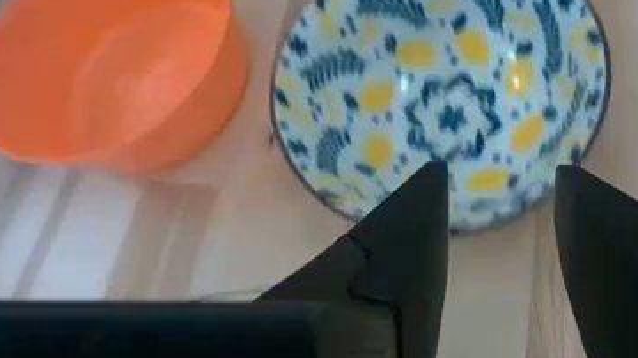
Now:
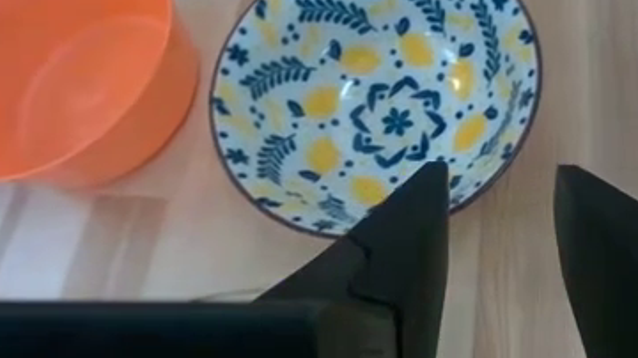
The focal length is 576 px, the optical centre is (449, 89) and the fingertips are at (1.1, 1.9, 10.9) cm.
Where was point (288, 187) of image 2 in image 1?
[346, 180]
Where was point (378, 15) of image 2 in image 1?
[435, 10]
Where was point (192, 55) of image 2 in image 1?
[243, 46]
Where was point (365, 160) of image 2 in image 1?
[419, 156]
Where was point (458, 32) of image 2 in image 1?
[516, 31]
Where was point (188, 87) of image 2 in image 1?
[239, 78]
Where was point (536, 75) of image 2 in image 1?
[604, 77]
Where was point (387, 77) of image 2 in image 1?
[442, 73]
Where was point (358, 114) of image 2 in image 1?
[412, 109]
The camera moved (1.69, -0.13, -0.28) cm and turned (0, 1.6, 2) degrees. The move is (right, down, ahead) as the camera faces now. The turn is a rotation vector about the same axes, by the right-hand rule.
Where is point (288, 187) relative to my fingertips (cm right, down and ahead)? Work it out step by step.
Same point in image 1: (346, 180)
Lens distortion: small
Corrected for the turn = (346, 180) rotated by (0, -1.6, -2) degrees = (333, 184)
Shift in x = 333 - 288 = 45 px
Pixels from centre = 333 - 449 = -116 px
Depth = (focal length * move right - pixels from centre * move ahead) / shift = (576 * 1.69 - (-116) * (-0.28)) / 45 = (973.44 - 32.48) / 45 = 940.96 / 45 = 20.9 cm
Right of the camera = (x - centre x) * depth / focal length = (288 - 449) * 20.9 / 576 = -5.8 cm
Down from the camera = (y - centre y) * depth / focal length = (187 - 89) * 20.9 / 576 = 3.6 cm
From the fingertips = (right, down, depth) - fingertips = (-5.8, 3.6, 20.9) - (1.1, 1.9, 10.9) = (-6.9, 1.7, 10.0) cm
Would the fingertips close on that exact spot? no
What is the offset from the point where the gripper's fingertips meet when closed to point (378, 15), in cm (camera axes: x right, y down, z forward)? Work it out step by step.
Same point in image 1: (435, 10)
Lens distortion: small
Corrected for the turn = (435, 10) rotated by (0, -1.6, -2) degrees = (416, 11)
Shift in x = 416 - 378 = 38 px
Pixels from centre = 416 - 449 = -33 px
Depth = (focal length * move right - pixels from centre * move ahead) / shift = (576 * 1.69 - (-33) * (-0.28)) / 38 = (973.44 - 9.24) / 38 = 964.2 / 38 = 25.4 cm
Right of the camera = (x - centre x) * depth / focal length = (378 - 449) * 25.4 / 576 = -3.1 cm
Down from the camera = (y - centre y) * depth / focal length = (15 - 89) * 25.4 / 576 = -3.3 cm
From the fingertips = (right, down, depth) - fingertips = (-3.1, -3.3, 25.4) - (1.1, 1.9, 10.9) = (-4.2, -5.2, 14.5) cm
Would the fingertips close on that exact spot? no
